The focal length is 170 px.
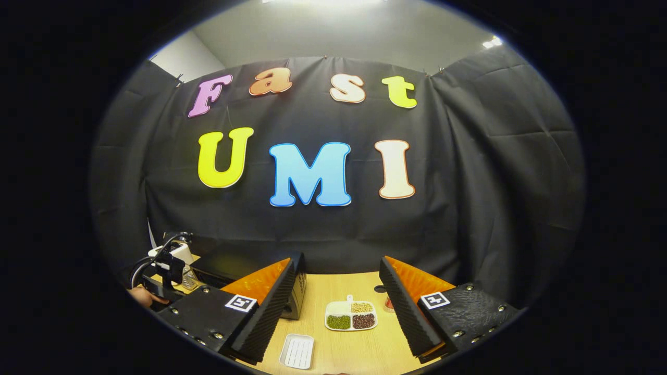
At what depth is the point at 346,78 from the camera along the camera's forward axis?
2.330 ft

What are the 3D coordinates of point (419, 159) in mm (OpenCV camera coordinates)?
(412, -177, 724)

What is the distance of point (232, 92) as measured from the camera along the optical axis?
61.7 cm

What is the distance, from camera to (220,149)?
62.3cm

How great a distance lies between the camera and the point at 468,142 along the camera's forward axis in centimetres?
60.1

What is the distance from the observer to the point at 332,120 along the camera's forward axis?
0.69 meters

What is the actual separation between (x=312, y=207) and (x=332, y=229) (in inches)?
5.30

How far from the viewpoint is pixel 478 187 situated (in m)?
0.54

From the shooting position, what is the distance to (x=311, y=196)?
0.68 metres

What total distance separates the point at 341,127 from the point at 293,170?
300 millimetres

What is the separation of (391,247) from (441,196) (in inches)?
14.46

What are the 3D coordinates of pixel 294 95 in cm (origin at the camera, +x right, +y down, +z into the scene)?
(-19.5, -52.6, 66.9)

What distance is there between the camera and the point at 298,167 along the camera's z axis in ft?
2.21

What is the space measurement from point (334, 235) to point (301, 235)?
138mm

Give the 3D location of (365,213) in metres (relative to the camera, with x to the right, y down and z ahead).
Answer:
(0.130, 0.107, 0.693)

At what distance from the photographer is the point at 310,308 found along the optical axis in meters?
0.42

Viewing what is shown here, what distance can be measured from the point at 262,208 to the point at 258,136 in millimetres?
361

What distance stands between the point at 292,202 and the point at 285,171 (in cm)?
15.0
